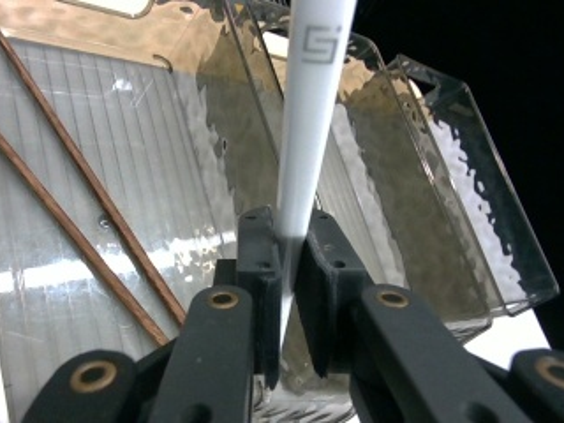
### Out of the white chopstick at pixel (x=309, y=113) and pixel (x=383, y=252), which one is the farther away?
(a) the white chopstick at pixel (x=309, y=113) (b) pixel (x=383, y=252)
(b) pixel (x=383, y=252)

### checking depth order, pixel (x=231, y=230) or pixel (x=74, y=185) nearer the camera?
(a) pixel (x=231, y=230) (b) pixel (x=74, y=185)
(b) pixel (x=74, y=185)

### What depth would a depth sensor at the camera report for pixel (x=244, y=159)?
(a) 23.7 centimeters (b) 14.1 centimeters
(a) 23.7 centimeters

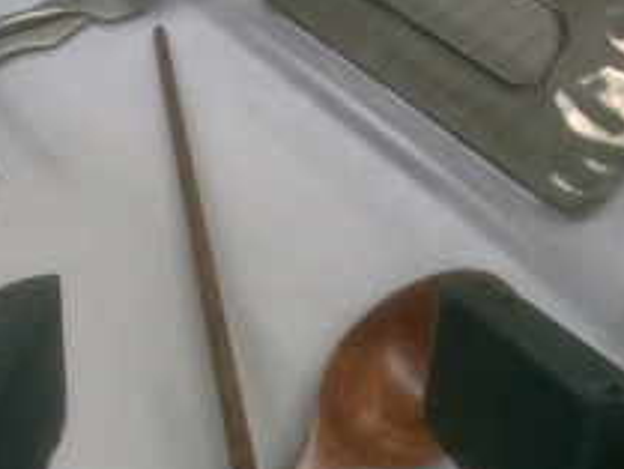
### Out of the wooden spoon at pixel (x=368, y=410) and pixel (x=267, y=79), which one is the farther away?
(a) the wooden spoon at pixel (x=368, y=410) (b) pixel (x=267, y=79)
(b) pixel (x=267, y=79)

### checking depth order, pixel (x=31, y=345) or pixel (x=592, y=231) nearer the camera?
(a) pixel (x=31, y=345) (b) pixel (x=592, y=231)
(a) pixel (x=31, y=345)

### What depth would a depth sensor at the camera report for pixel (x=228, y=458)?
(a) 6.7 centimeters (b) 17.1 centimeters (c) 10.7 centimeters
(b) 17.1 centimeters

